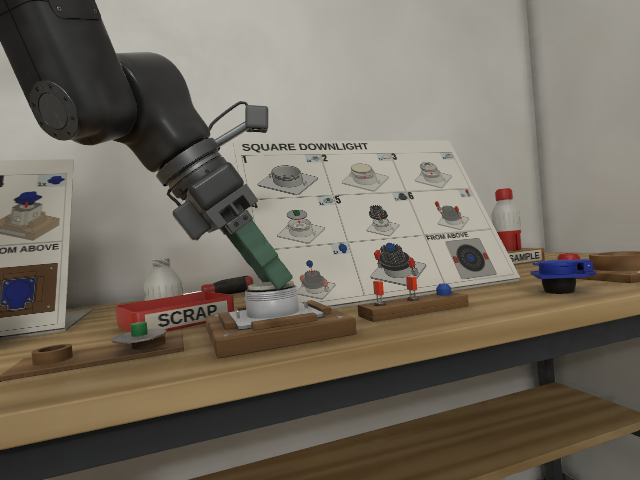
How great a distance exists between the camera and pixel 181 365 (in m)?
0.35

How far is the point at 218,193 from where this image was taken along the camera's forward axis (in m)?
0.37

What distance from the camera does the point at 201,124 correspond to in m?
0.41

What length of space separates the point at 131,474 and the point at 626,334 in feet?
2.98

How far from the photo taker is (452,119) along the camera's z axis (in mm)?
1108

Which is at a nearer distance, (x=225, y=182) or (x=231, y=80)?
(x=225, y=182)

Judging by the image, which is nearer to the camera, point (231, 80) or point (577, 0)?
point (231, 80)

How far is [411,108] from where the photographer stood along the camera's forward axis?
1066mm

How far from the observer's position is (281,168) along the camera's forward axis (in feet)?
2.15

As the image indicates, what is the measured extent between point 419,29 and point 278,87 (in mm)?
433

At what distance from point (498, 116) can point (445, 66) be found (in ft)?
0.70

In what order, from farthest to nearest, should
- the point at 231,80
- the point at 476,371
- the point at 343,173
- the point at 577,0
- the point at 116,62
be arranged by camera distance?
the point at 577,0
the point at 231,80
the point at 343,173
the point at 476,371
the point at 116,62

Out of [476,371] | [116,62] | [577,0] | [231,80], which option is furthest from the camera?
[577,0]

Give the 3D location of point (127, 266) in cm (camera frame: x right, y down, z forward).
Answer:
(-39.5, 5.4, 83.6)

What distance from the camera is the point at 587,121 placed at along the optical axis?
1056 millimetres

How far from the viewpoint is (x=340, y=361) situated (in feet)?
1.16

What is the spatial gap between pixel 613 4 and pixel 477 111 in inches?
14.56

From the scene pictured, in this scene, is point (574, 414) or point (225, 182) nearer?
point (225, 182)

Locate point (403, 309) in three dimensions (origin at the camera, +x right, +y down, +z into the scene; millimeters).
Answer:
(95, 79, 465)

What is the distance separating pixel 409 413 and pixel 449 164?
2.148 feet

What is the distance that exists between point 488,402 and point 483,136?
0.71 metres

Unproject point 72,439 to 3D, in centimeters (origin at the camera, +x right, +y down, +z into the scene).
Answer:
(-18.9, 15.3, 31.1)

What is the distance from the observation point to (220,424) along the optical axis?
348mm
